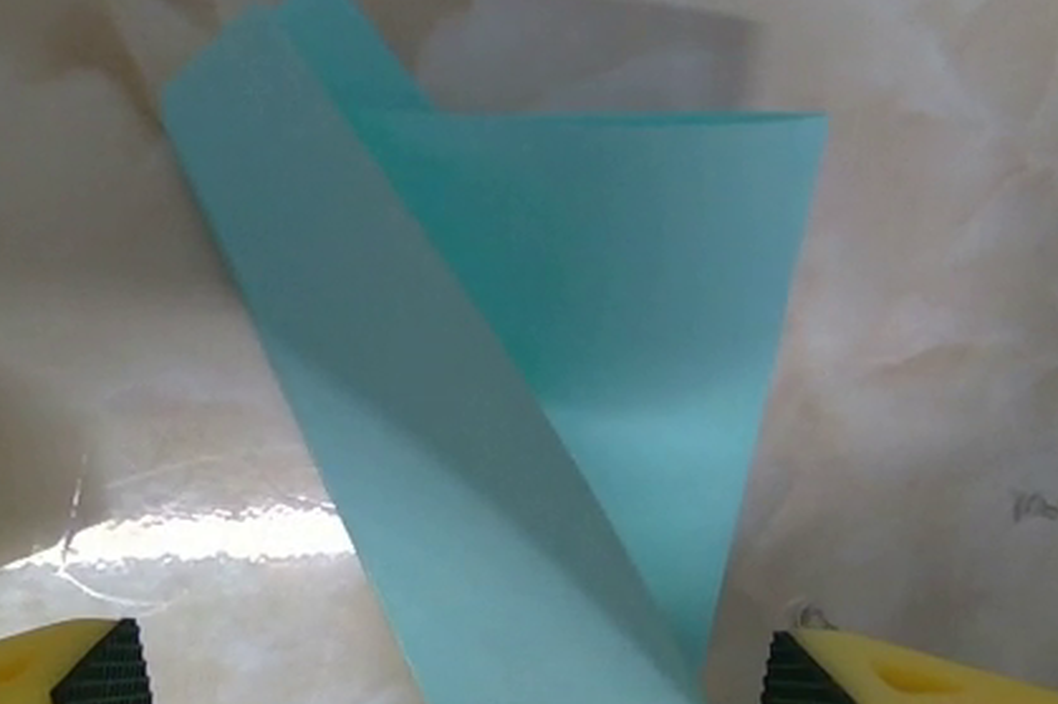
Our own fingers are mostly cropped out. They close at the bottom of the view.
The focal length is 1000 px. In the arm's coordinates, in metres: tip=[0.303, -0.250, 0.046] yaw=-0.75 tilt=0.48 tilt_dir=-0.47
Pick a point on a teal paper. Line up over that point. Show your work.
Teal paper: at (344, 190)
Going straight down, the gripper lands at: (355, 540)
Offset right in the picture ≈ -0.003 m
Offset up in the picture ≈ 0.043 m
Picture right, in the arm's axes = (cos(yaw), sin(yaw)) = (cos(-0.75), sin(-0.75)) = (0.732, -0.682)
Picture up, in the arm's axes = (-sin(yaw), cos(yaw)) = (0.682, 0.732)
Move = offset right · picture right + offset up · picture up = -0.003 · (0.732, -0.682) + 0.043 · (0.682, 0.732) = (0.027, 0.034) m
New position = tip + move = (0.303, -0.250) + (0.027, 0.034) = (0.330, -0.216) m
Length of the move = √(0.027² + 0.034²) = 0.043 m
Lined up before moving (within 0.02 m)? 0.043 ≥ 0.02, so no
